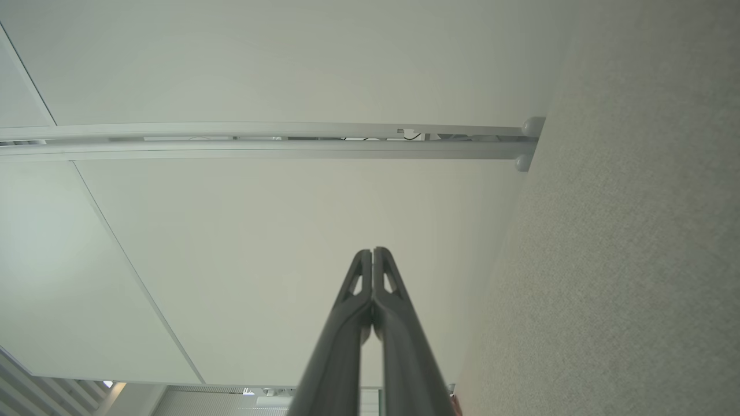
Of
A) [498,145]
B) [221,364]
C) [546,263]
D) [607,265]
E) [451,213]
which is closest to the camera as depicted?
[607,265]

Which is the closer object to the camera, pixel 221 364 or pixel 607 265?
pixel 607 265

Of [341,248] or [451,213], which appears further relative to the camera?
[341,248]

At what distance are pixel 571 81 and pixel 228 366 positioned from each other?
1269 mm

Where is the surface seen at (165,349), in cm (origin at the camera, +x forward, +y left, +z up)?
(103.0, 75.1, -43.8)

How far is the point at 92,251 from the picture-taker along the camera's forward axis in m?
0.781

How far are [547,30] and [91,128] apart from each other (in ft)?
3.022

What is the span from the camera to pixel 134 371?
1129mm

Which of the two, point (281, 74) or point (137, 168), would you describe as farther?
point (137, 168)

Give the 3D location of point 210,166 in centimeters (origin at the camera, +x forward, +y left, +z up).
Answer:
(63.4, 35.6, 14.5)

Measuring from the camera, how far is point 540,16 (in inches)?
18.25

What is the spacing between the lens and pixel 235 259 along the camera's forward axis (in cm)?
78.1

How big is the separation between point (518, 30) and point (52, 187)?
1.084 metres

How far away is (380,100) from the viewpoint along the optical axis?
55.2 cm

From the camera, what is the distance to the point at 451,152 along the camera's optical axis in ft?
1.971

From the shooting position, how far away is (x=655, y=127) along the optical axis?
0.533 feet

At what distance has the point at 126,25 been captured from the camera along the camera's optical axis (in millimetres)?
489

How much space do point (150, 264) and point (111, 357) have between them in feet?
2.044

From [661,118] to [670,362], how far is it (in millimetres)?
138

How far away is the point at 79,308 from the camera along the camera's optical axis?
0.922 m

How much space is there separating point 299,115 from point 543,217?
48.1 cm

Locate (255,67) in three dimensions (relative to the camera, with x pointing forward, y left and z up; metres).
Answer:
(0.524, 0.212, 0.304)

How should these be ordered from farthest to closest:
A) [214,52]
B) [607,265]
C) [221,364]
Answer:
1. [221,364]
2. [214,52]
3. [607,265]
